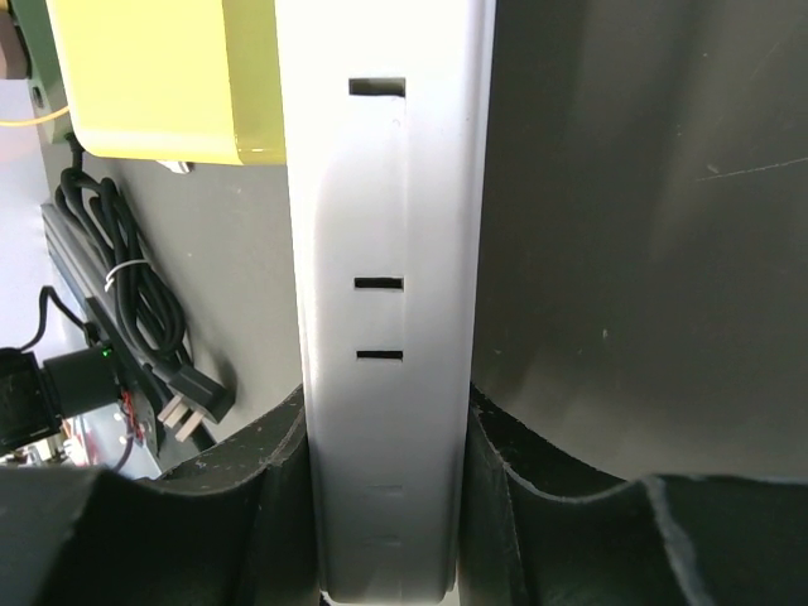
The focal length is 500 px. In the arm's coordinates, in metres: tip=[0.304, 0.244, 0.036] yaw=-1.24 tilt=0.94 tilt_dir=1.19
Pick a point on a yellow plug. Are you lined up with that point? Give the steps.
Yellow plug: pixel (164, 76)
Going straight down, the gripper lands at: (444, 352)
Error right in the image ≈ -0.010 m
Error up in the image ≈ 0.079 m
Image right, in the arm's axes = (cos(yaw), sin(yaw)) = (cos(-1.24), sin(-1.24)) = (0.325, -0.946)
Image up, in the arm's axes = (-sin(yaw), cos(yaw)) = (0.946, 0.325)
Move = error right * image right + error up * image up = -0.010 * (0.325, -0.946) + 0.079 * (0.946, 0.325) = (0.071, 0.035) m
New position = tip + move = (0.304, 0.244) + (0.071, 0.035) = (0.375, 0.279) m
Distance to move = sqrt(0.071^2 + 0.035^2) = 0.079 m
Lined up (within 0.02 m)? 0.079 >= 0.02, so no
